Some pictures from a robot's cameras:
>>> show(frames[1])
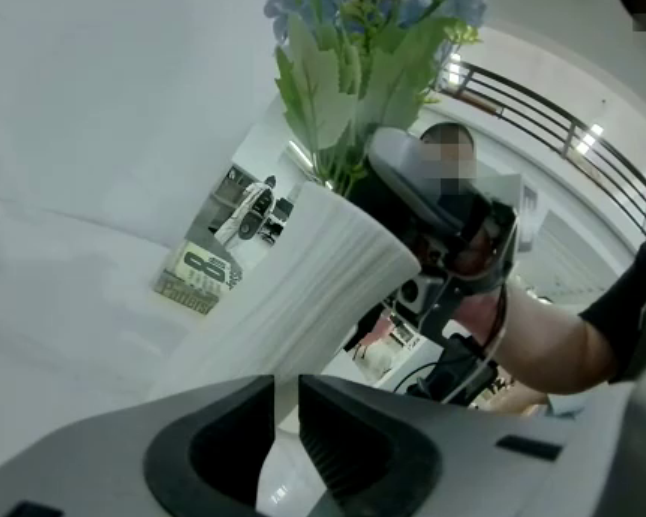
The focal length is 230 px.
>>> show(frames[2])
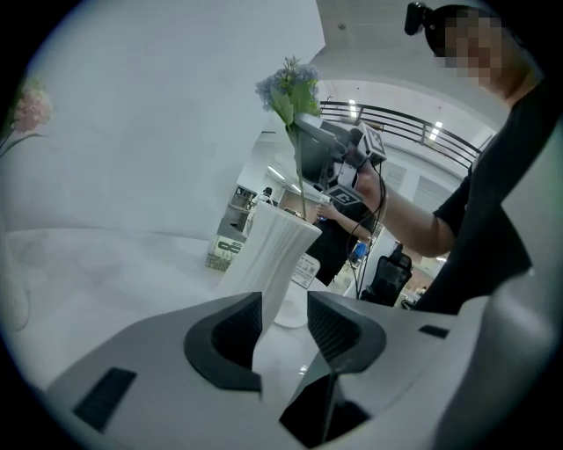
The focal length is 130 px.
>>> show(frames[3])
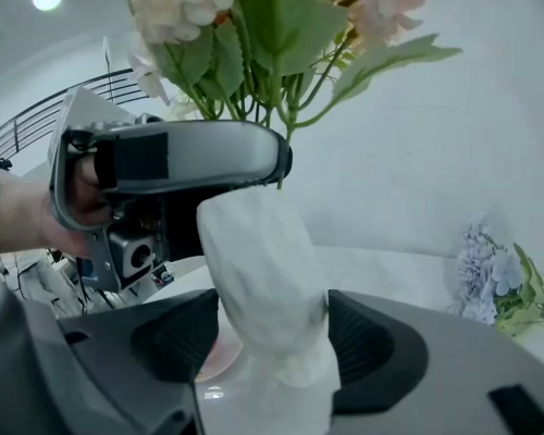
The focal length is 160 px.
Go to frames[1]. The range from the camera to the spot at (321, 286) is 10 cm.
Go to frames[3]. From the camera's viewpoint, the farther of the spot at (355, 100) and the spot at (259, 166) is the spot at (355, 100).
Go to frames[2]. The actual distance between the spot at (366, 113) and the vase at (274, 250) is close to 365 cm.
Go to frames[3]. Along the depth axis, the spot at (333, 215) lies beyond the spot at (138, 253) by 29 cm.
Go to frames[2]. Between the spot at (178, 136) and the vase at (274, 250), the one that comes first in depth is the vase at (274, 250).
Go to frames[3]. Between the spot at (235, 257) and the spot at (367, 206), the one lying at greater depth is the spot at (367, 206).
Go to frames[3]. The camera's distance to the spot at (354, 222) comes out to 35 cm.
